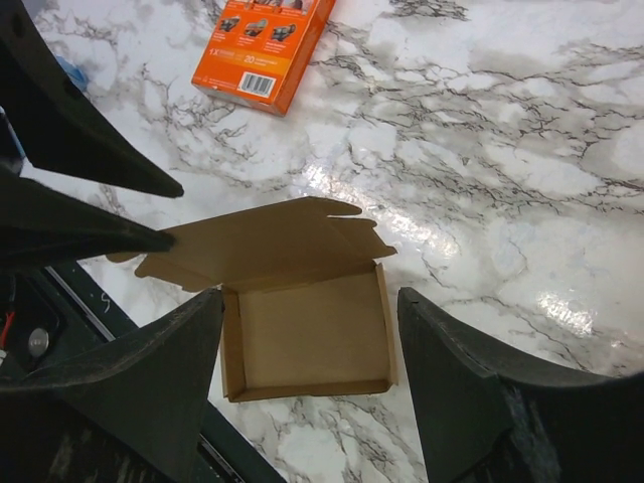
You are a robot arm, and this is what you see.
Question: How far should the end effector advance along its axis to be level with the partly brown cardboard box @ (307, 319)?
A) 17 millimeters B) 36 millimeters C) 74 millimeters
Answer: C) 74 millimeters

